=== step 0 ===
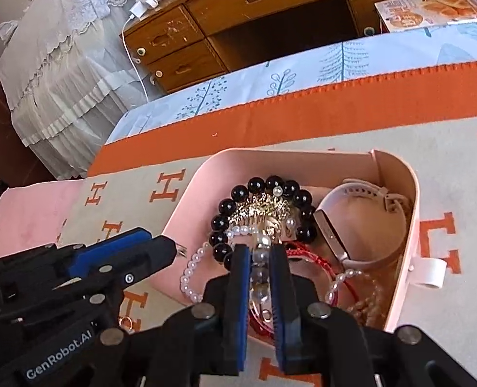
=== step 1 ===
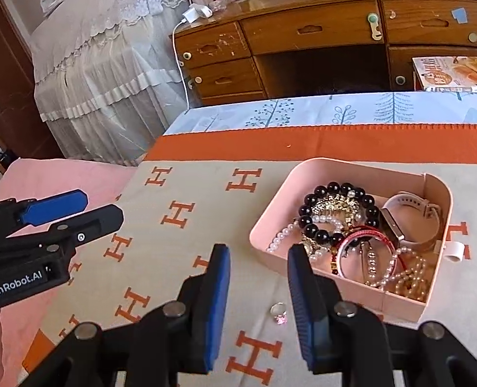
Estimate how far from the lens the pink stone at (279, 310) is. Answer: Approximately 269 mm.
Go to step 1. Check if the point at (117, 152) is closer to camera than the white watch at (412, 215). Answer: No.
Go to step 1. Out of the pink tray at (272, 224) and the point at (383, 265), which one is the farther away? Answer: I'd go with the pink tray at (272, 224).
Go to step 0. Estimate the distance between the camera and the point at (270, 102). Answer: The depth is 327 mm.
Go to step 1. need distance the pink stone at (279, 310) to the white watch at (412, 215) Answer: That's roughly 169 mm.
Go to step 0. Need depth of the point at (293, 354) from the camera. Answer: Close to 67 mm.
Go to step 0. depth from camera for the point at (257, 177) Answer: Depth: 247 mm.
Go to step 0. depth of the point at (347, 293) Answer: 170 mm or so.
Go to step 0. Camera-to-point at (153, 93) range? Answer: It's roughly 1260 mm from the lens.
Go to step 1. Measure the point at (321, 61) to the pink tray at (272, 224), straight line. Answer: About 1018 mm, straight-line.
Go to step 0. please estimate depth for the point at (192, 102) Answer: Somewhere near 439 mm.
